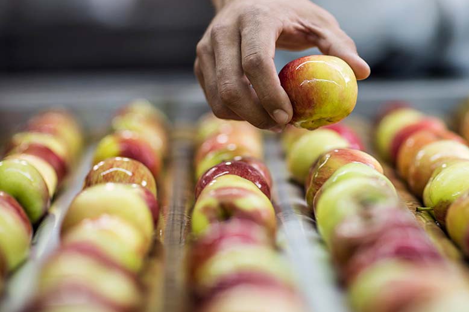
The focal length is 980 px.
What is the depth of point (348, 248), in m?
0.709
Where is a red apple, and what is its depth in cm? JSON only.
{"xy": [319, 90], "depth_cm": 84.5}
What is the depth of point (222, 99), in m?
0.850
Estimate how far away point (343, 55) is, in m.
0.884
